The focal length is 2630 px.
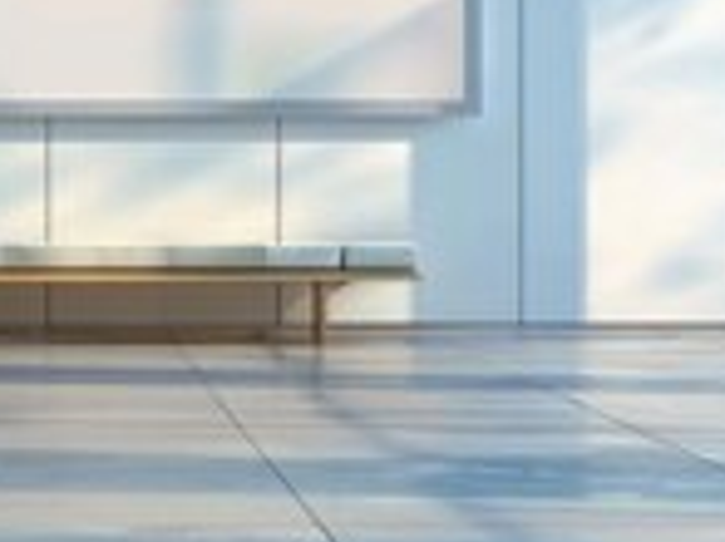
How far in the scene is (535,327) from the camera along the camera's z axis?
14725mm

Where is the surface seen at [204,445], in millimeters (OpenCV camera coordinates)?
(-539, 595, 8973)

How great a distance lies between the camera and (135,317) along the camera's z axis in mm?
14435

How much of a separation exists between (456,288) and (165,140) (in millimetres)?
1804

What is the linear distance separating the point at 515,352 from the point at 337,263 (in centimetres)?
112

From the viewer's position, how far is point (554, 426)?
9.73 m

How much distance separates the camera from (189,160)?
1444 centimetres

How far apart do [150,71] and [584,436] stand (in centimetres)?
553

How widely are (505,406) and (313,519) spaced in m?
3.40

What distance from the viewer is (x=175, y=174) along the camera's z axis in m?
14.4

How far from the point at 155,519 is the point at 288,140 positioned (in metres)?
7.53

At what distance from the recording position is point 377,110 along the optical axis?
14432 mm

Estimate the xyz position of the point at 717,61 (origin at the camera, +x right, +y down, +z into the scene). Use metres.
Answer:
(1.95, -1.17, 14.78)

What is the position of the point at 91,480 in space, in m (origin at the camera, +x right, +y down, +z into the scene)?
(-0.82, 0.63, 7.93)

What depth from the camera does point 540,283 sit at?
48.3 feet

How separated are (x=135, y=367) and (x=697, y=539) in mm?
5816

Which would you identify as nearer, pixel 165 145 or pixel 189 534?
pixel 189 534

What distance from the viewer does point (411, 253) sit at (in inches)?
549

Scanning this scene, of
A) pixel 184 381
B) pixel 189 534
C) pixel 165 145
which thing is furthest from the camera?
pixel 165 145

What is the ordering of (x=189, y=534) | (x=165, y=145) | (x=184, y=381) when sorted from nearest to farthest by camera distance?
(x=189, y=534) < (x=184, y=381) < (x=165, y=145)

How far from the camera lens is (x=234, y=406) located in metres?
10.4

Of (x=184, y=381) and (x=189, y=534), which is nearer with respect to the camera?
(x=189, y=534)
